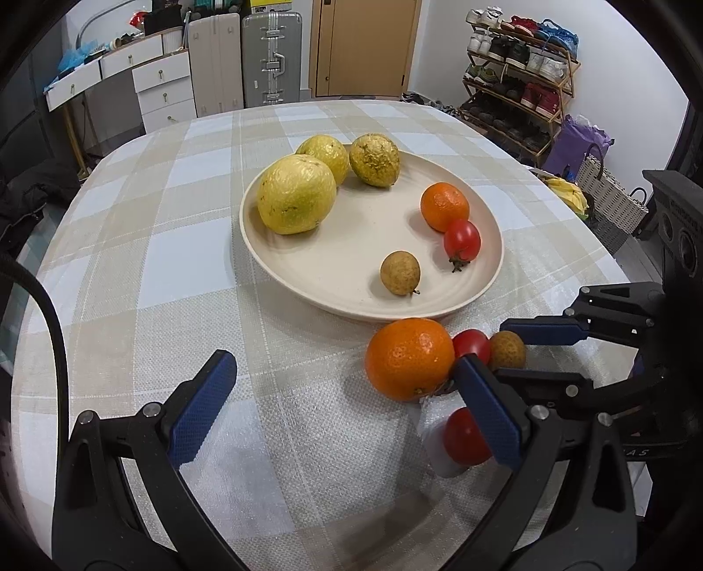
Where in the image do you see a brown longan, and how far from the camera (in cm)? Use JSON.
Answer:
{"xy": [508, 350], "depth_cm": 13.3}

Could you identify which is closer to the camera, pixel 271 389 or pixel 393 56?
pixel 271 389

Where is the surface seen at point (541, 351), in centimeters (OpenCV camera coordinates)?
(15.4, 6.0, 16.4)

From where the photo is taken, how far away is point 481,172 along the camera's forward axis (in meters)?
0.329

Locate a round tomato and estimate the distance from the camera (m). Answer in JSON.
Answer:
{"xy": [464, 438], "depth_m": 0.102}

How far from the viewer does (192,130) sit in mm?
335

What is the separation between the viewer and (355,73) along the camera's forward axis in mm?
2050

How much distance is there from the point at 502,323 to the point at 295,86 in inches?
71.44

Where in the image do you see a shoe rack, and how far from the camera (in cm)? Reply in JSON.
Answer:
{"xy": [519, 79], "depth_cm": 108.9}

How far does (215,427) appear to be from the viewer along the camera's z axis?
0.379 feet

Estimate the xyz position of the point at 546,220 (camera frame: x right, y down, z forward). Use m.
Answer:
(0.270, -0.073, 0.282)

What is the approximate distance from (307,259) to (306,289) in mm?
26

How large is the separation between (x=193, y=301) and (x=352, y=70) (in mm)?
2702

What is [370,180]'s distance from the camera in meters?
0.247

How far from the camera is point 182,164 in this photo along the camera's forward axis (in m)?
0.265

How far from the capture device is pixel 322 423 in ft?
0.415

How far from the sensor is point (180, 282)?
6.63 inches

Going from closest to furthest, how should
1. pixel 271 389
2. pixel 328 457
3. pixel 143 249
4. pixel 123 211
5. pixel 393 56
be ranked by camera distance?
pixel 328 457 < pixel 271 389 < pixel 143 249 < pixel 123 211 < pixel 393 56

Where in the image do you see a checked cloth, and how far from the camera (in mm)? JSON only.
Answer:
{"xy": [176, 246], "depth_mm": 188}

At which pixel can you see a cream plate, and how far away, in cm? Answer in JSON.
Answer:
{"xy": [334, 281], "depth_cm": 18.0}

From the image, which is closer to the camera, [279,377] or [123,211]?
[279,377]

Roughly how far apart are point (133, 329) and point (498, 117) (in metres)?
2.057
